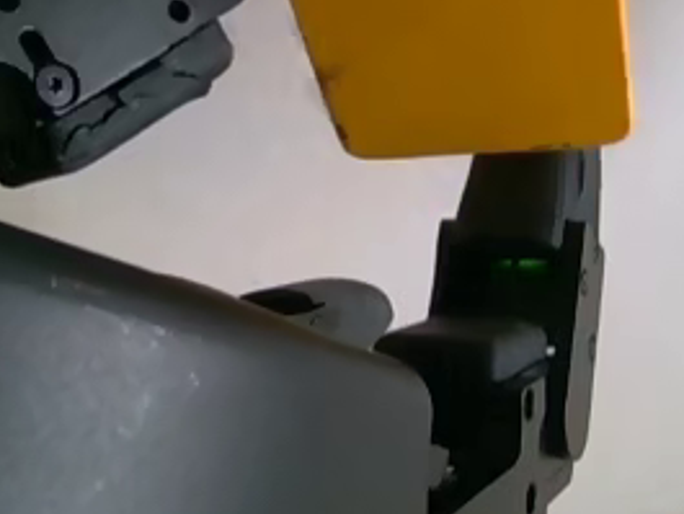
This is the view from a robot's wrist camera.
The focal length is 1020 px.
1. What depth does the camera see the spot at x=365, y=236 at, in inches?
Maybe 12.7 in.
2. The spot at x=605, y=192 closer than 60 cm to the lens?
Yes
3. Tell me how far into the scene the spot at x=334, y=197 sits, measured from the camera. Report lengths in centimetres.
Roughly 30.2 cm.
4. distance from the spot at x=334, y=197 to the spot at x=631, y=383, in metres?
Roughly 0.226 m.
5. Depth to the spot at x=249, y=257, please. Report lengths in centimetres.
I'd estimate 32.0 cm.
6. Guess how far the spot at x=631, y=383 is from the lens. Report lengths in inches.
I'd estimate 18.5 in.
